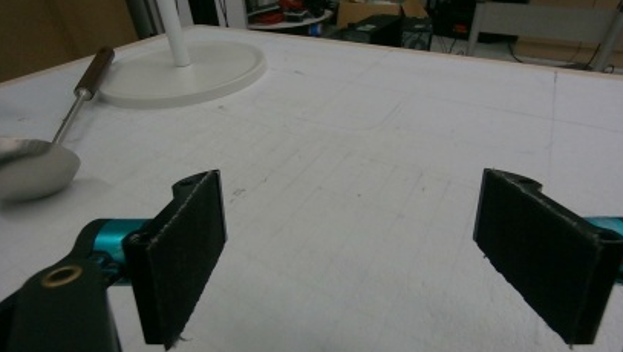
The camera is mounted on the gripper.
I'm wondering how far the surface at column 92, row 49 is from the stand near column 181, row 71. (in mm) Leave out the unit. -> 1857
I'm wondering how far the ladle near column 39, row 164 is from the surface at column 176, row 239. (in mm) Leave out the unit. -> 212
I'm wondering how far the surface at column 141, row 31 is from the surface at column 320, row 308. (in mm) Leave out the unit. -> 2420
I'm wondering how far the surface at column 475, row 280 is from the surface at column 587, row 325. (in mm) Leave out the unit. -> 110
Estimate depth: the surface at column 92, row 49. (in mm) Leave out the unit. -> 1830
Depth reading at the ladle near column 39, row 164 (mm)? Leave out the unit. -> 218
How far from the camera would you say the stand near column 181, row 71 is (mm)? Leave out the unit. -> 406
The surface at column 475, row 280 — depth (mm)? Leave out the unit. -> 169
